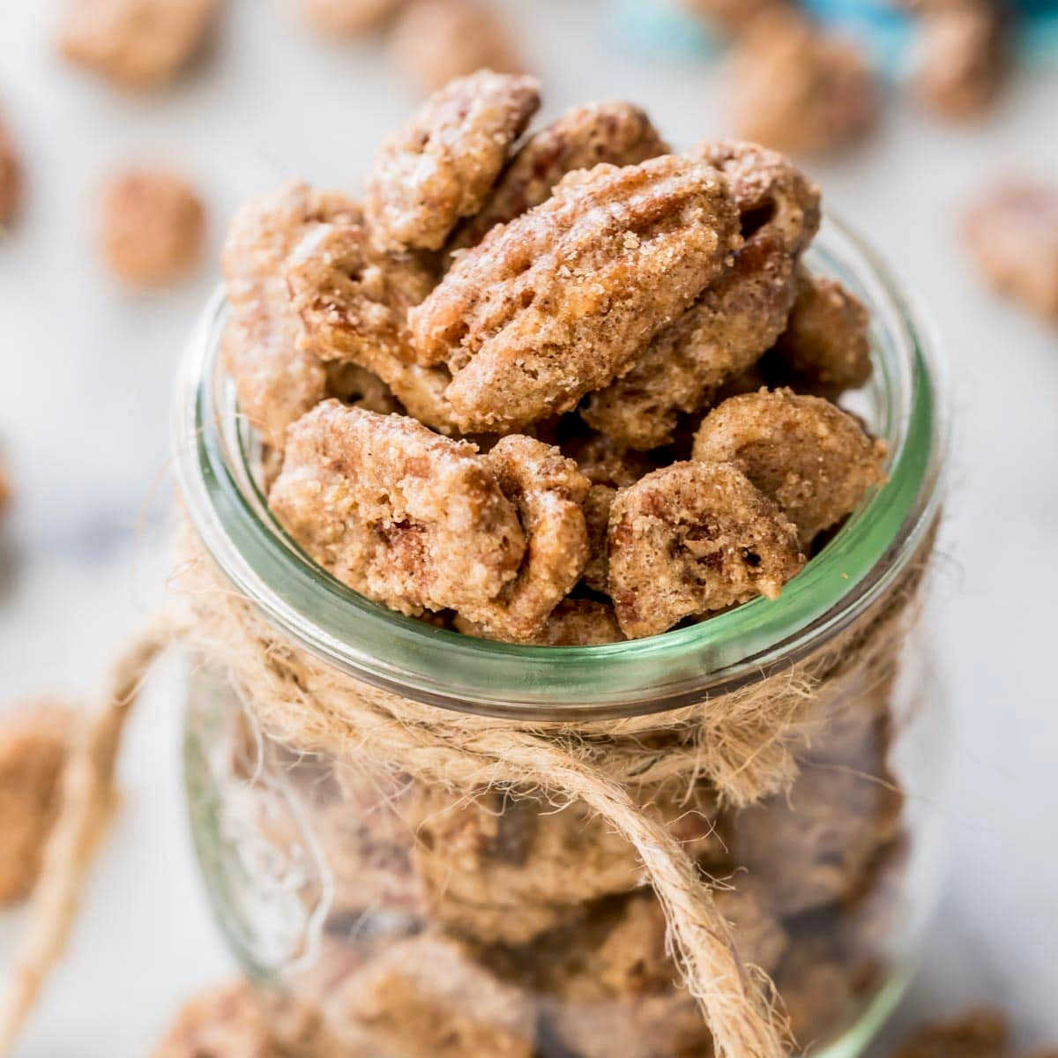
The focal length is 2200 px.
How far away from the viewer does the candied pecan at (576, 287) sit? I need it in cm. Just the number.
20.5
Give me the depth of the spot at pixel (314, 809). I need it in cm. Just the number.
24.5
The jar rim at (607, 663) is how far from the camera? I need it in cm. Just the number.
20.3
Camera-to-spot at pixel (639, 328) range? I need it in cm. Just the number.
20.5
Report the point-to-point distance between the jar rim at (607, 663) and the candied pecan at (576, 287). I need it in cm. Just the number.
3.5
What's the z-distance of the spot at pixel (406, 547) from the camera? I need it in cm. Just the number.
20.6
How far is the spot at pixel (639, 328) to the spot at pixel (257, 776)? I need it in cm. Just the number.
7.7
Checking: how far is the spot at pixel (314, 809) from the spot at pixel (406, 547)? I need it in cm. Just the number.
5.1
